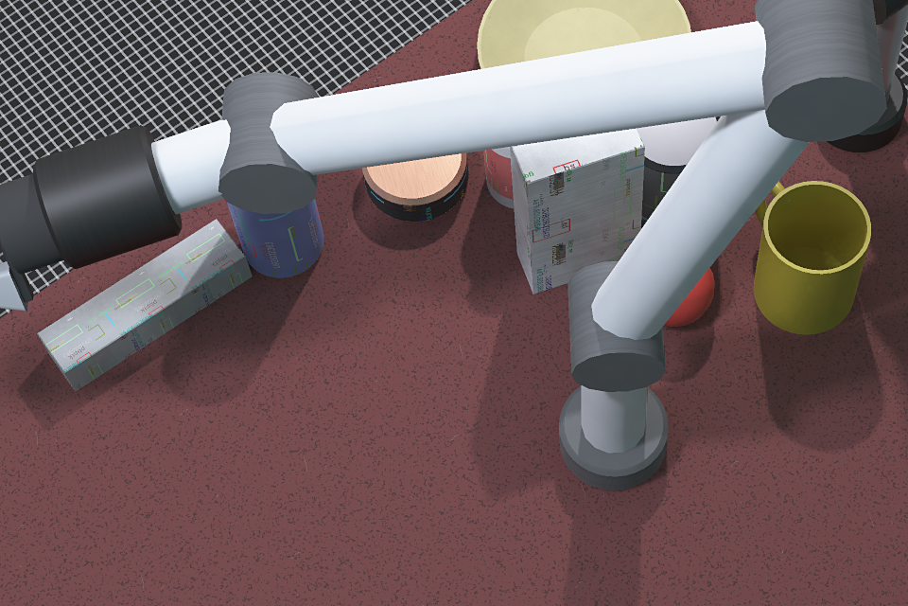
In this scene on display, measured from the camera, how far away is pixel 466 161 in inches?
60.87

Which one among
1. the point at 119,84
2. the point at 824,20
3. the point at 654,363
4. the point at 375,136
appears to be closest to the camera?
the point at 824,20

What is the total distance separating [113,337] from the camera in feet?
4.876

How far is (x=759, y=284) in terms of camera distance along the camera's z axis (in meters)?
1.476

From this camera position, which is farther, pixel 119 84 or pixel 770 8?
pixel 119 84

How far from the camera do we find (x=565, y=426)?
4.689 feet

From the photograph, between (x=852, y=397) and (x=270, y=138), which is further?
(x=852, y=397)

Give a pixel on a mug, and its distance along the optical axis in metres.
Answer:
(812,242), 1.512 metres

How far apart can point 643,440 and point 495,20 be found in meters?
0.407

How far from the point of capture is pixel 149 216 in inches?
46.71

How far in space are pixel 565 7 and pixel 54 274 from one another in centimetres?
106.3

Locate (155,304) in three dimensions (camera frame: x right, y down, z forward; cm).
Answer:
(-23.2, 0.1, 149.7)

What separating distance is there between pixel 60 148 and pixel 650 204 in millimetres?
1281

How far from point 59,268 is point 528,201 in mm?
1232

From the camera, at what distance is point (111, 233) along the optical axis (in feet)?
3.897

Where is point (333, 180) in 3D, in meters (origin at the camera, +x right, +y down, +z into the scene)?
(-0.099, -0.101, 1.580)

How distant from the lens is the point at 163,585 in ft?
4.690

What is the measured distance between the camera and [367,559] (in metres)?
1.429
